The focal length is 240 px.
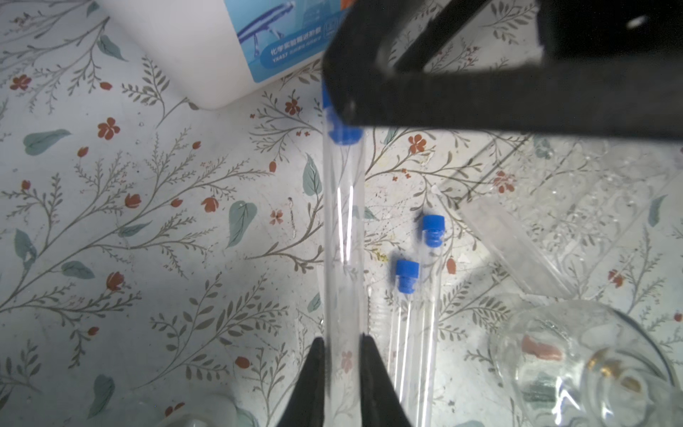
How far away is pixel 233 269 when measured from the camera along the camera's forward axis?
6.66 inches

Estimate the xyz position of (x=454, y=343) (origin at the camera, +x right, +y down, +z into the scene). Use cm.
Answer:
(7.8, 8.5, 16.7)

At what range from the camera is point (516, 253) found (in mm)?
181

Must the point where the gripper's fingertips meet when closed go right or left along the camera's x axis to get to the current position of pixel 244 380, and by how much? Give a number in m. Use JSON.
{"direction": "left", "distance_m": 0.063}

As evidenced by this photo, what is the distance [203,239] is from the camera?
172mm

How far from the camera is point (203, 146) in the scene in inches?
7.34

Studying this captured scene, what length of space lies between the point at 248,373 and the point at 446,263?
154 millimetres

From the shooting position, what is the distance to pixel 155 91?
19.4 centimetres

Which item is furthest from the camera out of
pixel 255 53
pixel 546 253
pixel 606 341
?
pixel 546 253

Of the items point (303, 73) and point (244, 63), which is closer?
point (244, 63)

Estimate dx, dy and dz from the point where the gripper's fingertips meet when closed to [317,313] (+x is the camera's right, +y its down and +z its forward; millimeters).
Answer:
(-16, 14, 72)

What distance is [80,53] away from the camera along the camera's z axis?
0.20 metres

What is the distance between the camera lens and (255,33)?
147 mm

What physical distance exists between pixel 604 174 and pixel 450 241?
5.71 inches

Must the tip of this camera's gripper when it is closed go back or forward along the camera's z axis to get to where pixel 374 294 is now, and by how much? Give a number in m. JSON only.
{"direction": "forward", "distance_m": 0.077}

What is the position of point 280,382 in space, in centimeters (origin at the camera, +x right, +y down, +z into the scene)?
(-4.1, 10.3, 15.6)

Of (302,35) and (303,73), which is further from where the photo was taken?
(303,73)

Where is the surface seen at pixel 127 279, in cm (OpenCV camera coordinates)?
(-14.7, 4.2, 16.4)

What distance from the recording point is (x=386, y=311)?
0.17 m

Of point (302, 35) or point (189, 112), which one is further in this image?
point (189, 112)

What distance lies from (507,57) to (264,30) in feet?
0.70

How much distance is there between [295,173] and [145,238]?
0.376 ft

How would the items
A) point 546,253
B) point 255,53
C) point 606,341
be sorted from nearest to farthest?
point 606,341 < point 255,53 < point 546,253

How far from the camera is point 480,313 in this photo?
172 millimetres

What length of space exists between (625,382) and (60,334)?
1.036ft

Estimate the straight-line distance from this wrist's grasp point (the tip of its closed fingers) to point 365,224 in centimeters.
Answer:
9.9
